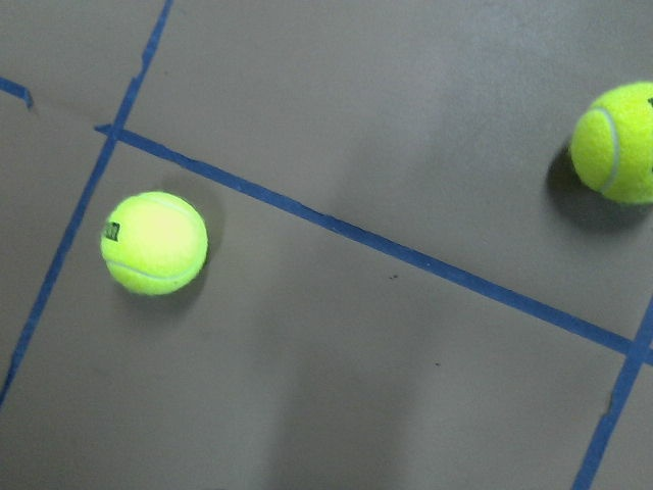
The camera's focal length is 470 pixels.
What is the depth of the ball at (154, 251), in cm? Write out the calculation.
Real size ~ 6.6 cm
Edge pixels: (154, 192), (154, 294)
Size in pixels = 294 - 192 = 102 px
Distance from the camera = focal length * real size / size in pixels = 470 * 6.6 / 102 = 30.4 cm
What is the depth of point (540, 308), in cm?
31.0
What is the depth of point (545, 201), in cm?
31.5
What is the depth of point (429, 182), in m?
0.328
